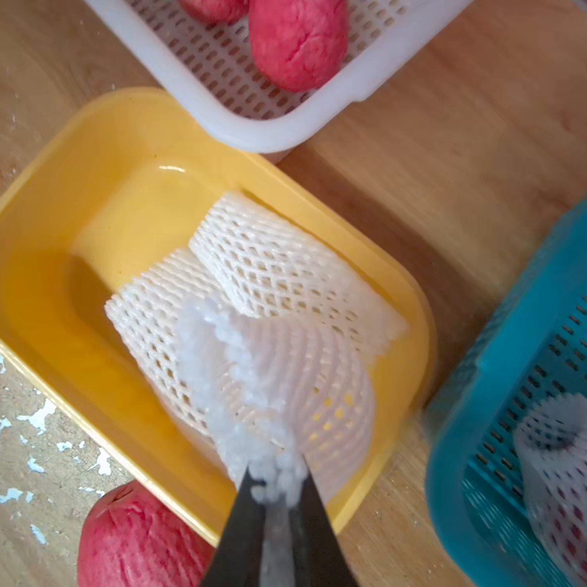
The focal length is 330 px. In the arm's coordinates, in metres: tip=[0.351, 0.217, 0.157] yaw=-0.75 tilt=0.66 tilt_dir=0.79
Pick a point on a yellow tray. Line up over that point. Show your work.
Yellow tray: at (116, 192)
Where the gripper would land: (279, 473)
Error right in the picture ≈ -0.120 m
Error up in the picture ≈ 0.141 m
Picture right, in the arm's axes = (cos(yaw), sin(yaw)) = (cos(-0.75), sin(-0.75)) = (0.732, -0.682)
Picture up, in the arm's axes = (-sin(yaw), cos(yaw)) = (0.682, 0.732)
Move = error right × picture right + error up × picture up = -0.120 × (0.732, -0.682) + 0.141 × (0.682, 0.732) = (0.008, 0.185) m
Target = tip + move = (0.351, 0.217) + (0.008, 0.185) = (0.359, 0.402) m
Distance to move = √(0.008² + 0.185²) = 0.185 m
Lined up to begin with (within 0.02 m)? 0.185 ≥ 0.02, so no
